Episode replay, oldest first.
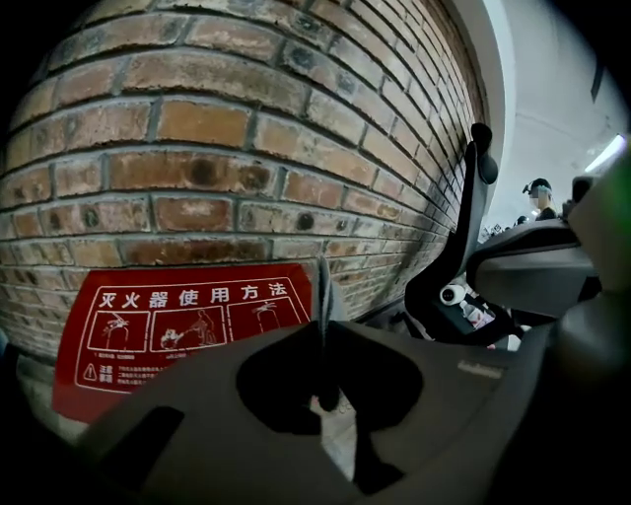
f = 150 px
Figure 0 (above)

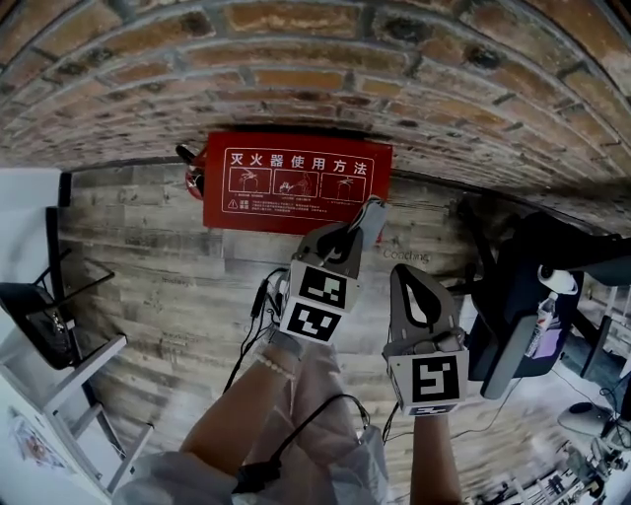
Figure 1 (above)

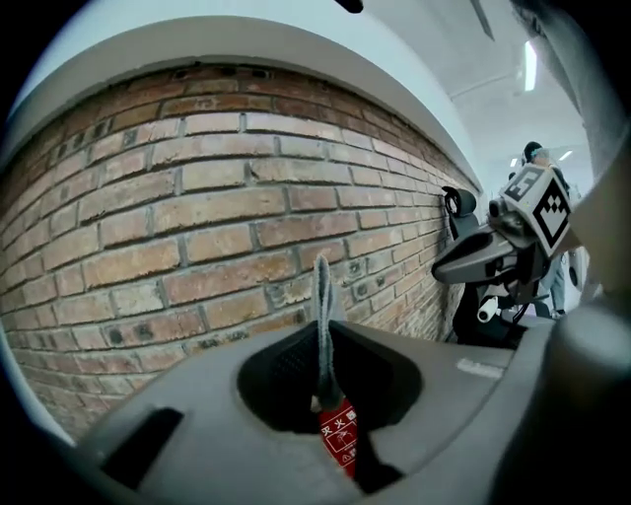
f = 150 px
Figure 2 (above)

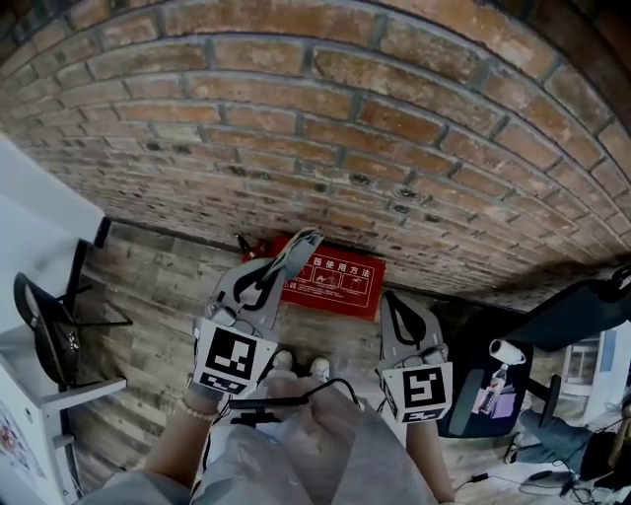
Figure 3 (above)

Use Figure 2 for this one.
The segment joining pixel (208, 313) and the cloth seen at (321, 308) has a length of 22.8 cm.
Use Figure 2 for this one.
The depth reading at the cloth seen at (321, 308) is 10.2 cm.
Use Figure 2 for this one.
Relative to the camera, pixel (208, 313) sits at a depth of 20.9 cm.
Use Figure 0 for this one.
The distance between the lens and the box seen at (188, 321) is 12.0 cm.
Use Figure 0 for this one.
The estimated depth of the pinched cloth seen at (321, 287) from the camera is 10.3 cm.
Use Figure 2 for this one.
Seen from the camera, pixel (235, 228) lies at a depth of 23.2 cm.
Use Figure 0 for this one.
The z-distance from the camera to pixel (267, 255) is 26.5 cm.
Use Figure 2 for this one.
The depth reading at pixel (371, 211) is 38.4 cm.
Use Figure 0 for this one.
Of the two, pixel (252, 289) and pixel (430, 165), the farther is pixel (430, 165).
